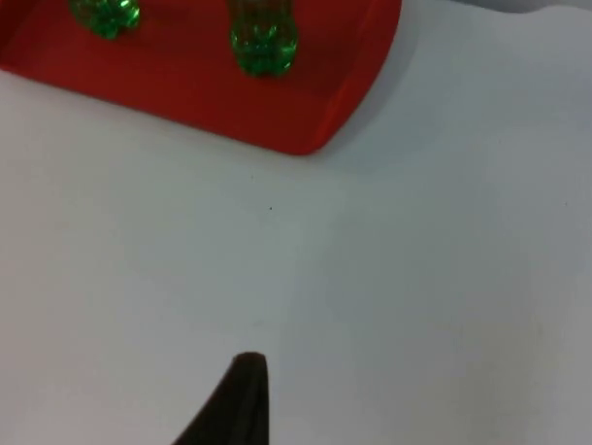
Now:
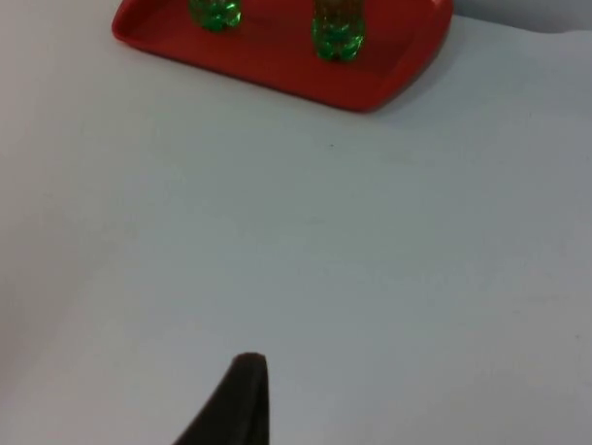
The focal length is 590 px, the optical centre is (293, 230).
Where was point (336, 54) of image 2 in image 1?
[264, 70]
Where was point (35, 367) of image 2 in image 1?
out of view
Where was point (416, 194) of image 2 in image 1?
[375, 277]
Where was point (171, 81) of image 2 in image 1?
[60, 121]
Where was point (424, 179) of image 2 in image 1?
[383, 252]
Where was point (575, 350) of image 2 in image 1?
out of view
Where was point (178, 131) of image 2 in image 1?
[76, 203]
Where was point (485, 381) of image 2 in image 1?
out of view
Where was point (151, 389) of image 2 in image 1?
out of view
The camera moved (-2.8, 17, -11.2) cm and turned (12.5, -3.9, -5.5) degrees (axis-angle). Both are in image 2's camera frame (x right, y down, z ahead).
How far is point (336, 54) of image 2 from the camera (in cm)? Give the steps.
Match in image 1: (264, 70)
Lens distortion: small
Corrected for the turn = (264, 70) rotated by (-12.5, 3.9, 5.5) degrees = (313, 202)
Shift in y = 202 - 54 = 148 px
Pixels from centre = 202 - 230 = -28 px
Depth = (focal length × move down - pixels from centre × move ahead) / shift = (590 × 17 - (-28) × (-11.2)) / 148 = (10030 - 313.6) / 148 = 9716.4 / 148 = 65.7 cm
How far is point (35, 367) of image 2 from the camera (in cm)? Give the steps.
Match in image 1: out of view, so can't triangulate
Depth ≈ 43.6 cm
